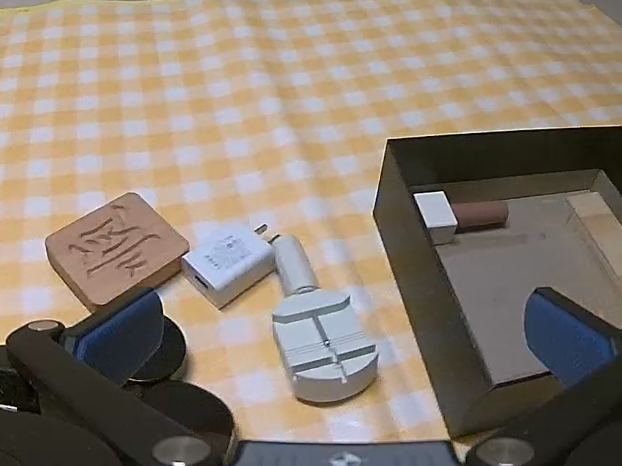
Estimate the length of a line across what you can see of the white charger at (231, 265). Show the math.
Actual span: about 4.1 cm
Opposite edges: (208, 233), (248, 288)
Apparent span = sqrt((248 - 208)^2 + (288 - 233)^2) = 68 px
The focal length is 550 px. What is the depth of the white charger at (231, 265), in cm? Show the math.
Distance from the camera = focal length * actual span / apparent span = 550 * 4.1 / 68 = 33.2 cm
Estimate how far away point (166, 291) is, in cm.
31.6
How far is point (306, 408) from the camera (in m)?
0.273
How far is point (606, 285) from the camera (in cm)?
35.0
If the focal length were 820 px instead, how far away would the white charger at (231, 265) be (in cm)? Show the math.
Distance from the camera = focal length * actual span / apparent span = 820 * 4.1 / 68 = 49.4 cm
